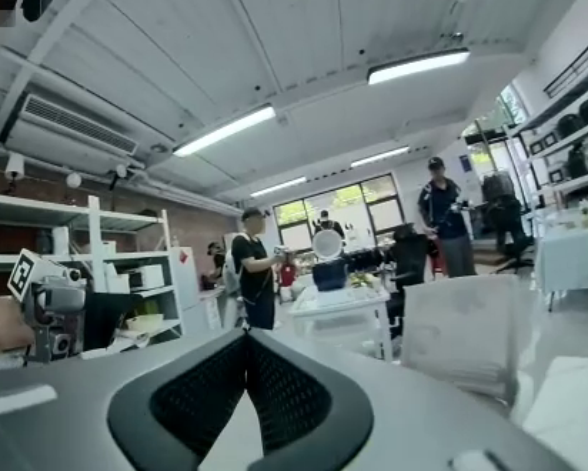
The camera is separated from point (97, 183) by 204.5 cm.
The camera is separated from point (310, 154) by 415.1 cm.
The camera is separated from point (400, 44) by 181.3 cm.
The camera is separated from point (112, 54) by 97.9 cm.
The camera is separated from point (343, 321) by 156.2 cm.
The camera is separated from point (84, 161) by 166.5 cm.
